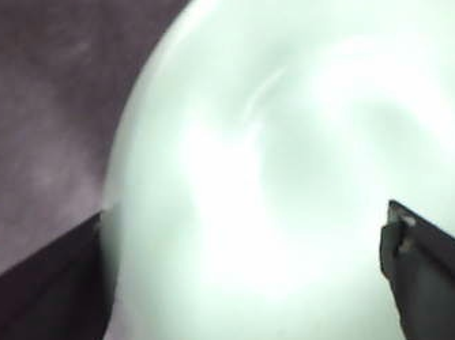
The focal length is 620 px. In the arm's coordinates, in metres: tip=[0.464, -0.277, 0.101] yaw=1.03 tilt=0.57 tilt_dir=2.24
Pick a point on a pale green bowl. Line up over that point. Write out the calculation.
Pale green bowl: at (454, 56)
Going straight down, the gripper lands at: (215, 218)
Offset right in the picture ≈ 0.075 m
Offset up in the picture ≈ 0.050 m
Picture right, in the arm's axes = (cos(yaw), sin(yaw)) = (cos(1.03), sin(1.03)) = (0.515, 0.857)
Picture up, in the arm's axes = (-sin(yaw), cos(yaw)) = (-0.857, 0.515)
Move = offset right × picture right + offset up × picture up = 0.075 × (0.515, 0.857) + 0.050 × (-0.857, 0.515) = (-0.004, 0.090) m
Target = tip + move = (0.464, -0.277) + (-0.004, 0.090) = (0.460, -0.187) m
Distance to move = √((-0.004)² + 0.090²) = 0.090 m
Lined up to begin with (within 0.02 m)? 0.090 ≥ 0.02, so no
